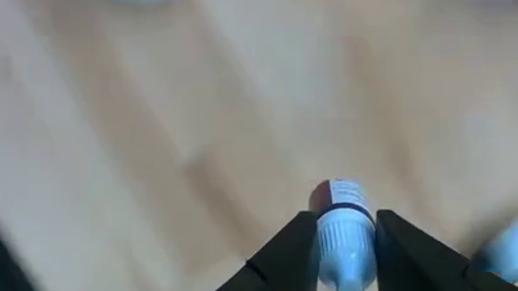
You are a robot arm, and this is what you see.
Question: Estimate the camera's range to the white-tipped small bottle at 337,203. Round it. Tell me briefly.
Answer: 11 cm or so.

